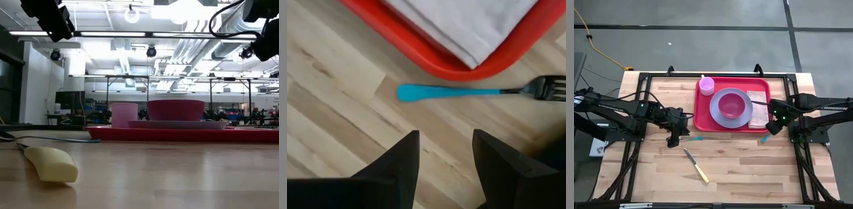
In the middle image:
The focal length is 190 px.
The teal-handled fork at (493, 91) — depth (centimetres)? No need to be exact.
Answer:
20 cm
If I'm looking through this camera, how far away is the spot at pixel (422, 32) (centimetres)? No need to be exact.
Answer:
19 cm
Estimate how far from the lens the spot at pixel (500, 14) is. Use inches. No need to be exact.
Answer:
6 in
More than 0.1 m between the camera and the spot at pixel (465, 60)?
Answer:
yep
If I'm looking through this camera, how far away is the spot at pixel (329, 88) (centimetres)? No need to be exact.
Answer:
25 cm
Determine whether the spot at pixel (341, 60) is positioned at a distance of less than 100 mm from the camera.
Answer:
nope
